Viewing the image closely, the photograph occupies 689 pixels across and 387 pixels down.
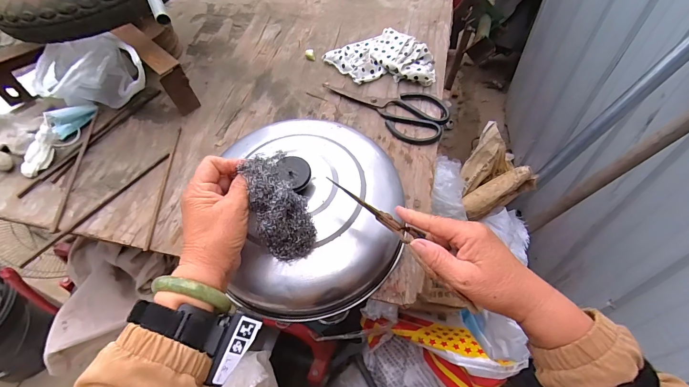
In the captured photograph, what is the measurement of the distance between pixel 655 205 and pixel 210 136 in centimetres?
102.1

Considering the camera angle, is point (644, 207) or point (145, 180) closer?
point (145, 180)

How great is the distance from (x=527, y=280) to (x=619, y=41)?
1.117 meters

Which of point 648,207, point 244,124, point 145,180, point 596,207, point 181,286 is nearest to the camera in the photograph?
point 181,286

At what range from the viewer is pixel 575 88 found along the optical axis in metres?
1.255

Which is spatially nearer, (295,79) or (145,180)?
(145,180)

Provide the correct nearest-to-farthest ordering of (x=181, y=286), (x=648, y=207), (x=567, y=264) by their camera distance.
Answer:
(x=181, y=286), (x=648, y=207), (x=567, y=264)

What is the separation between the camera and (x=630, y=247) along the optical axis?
3.003 feet

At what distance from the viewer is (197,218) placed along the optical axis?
12.55 inches

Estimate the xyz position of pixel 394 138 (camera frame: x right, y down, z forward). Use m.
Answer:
(0.083, -0.091, 0.559)

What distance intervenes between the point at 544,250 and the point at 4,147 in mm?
1462

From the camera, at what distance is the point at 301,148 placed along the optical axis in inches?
17.61

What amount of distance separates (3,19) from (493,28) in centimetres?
169.3

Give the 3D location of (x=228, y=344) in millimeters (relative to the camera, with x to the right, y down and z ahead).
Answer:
(-109, 142, 317)

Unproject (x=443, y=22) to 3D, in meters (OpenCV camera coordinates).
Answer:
(0.207, -0.357, 0.701)

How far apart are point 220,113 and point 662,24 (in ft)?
3.629

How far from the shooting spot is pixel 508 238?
808 mm

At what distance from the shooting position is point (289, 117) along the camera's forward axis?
1.959ft

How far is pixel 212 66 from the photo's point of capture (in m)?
0.675

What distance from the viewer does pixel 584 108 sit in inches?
46.19

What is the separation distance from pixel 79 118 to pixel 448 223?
2.112 ft

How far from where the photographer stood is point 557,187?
48.52 inches

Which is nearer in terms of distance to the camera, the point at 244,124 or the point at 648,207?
the point at 244,124
